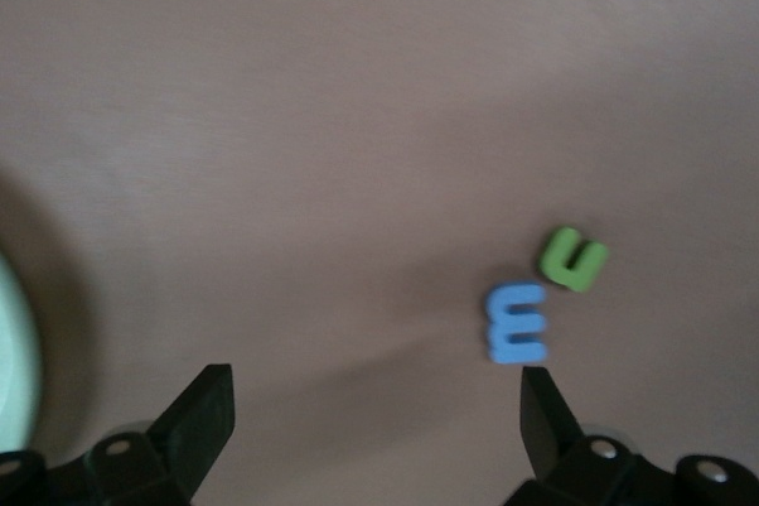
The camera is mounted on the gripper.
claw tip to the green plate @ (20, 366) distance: 15.5 cm
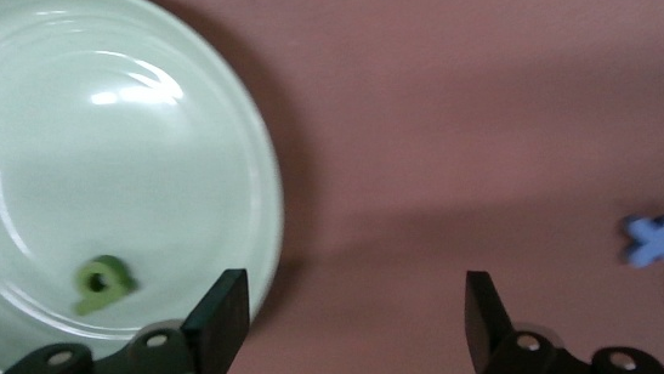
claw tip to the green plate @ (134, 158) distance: 14.2 cm
